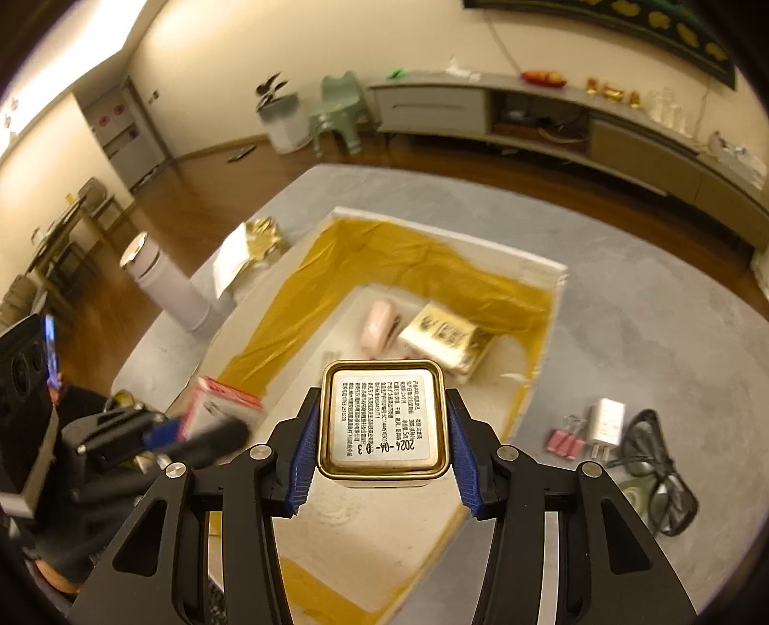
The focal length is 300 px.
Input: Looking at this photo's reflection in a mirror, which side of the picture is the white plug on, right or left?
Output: left
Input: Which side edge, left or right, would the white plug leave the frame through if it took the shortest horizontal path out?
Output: right
